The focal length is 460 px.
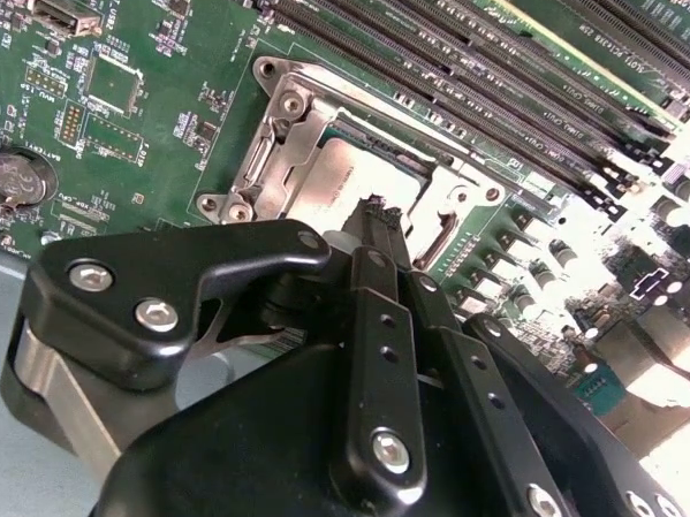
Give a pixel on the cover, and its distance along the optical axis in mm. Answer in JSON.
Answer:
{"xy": [288, 156], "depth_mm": 160}

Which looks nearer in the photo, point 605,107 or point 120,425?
point 120,425

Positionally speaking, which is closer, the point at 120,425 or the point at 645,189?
the point at 120,425

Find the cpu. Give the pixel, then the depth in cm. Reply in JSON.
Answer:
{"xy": [357, 173], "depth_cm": 16.2}

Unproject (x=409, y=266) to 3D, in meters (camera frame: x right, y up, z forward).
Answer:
(0.019, -0.002, 0.137)

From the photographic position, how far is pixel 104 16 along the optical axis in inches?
5.67

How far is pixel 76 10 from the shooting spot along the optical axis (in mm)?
135

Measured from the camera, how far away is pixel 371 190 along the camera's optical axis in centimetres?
16.6

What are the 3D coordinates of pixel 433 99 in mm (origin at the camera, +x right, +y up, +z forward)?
(30, 54, 153)

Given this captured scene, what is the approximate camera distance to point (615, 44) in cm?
14.8

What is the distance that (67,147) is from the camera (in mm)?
166

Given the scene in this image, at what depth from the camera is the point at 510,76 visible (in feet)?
0.493

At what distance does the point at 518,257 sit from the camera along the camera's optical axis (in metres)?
0.183

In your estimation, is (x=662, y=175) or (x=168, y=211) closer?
(x=662, y=175)

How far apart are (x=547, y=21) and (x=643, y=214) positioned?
0.087m

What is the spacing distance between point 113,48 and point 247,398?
0.136 meters

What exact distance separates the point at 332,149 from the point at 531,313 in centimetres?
11.1

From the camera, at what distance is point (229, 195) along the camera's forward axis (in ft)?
0.554

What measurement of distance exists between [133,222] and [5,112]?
0.187 ft
